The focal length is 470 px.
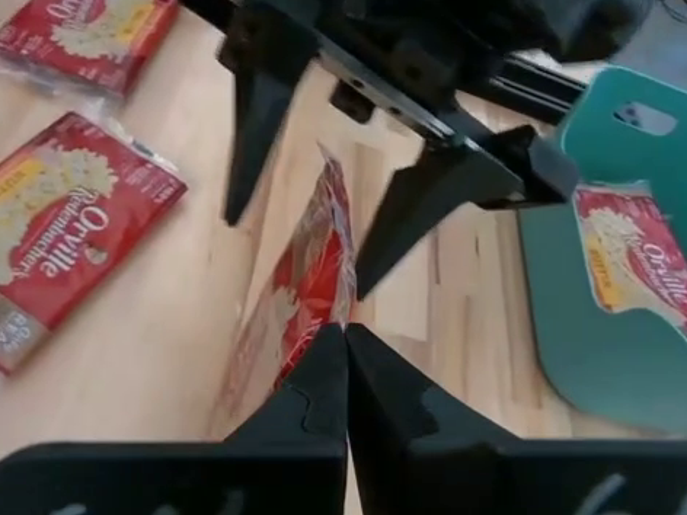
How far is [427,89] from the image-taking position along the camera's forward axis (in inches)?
7.48

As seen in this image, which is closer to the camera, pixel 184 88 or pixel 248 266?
pixel 248 266

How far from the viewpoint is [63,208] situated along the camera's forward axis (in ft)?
0.910

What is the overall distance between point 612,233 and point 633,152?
12.6 cm

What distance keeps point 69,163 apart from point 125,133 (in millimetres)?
53

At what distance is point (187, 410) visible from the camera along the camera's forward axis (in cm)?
26.4

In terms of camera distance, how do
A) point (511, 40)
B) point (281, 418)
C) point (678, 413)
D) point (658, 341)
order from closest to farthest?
point (281, 418) → point (511, 40) → point (658, 341) → point (678, 413)

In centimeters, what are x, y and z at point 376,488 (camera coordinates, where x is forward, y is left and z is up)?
(7.7, -0.5, -3.7)

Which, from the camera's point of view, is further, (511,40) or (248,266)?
(248,266)

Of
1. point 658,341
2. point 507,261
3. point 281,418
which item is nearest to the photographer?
point 281,418

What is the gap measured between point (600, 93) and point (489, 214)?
0.134m

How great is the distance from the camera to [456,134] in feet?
0.674

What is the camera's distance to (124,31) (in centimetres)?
36.9

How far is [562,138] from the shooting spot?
403 millimetres

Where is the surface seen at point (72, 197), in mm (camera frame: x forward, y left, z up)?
(283, 171, 38)

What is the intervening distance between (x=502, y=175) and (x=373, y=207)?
0.673 feet

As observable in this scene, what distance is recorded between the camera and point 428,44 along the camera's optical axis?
0.586ft

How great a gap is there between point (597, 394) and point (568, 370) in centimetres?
2.8

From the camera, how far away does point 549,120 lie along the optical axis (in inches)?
21.66

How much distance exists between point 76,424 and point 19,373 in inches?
1.66

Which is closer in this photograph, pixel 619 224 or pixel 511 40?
pixel 511 40

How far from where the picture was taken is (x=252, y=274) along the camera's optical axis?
322 millimetres

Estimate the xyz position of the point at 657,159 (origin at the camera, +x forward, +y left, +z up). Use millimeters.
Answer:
(475, -298, 94)
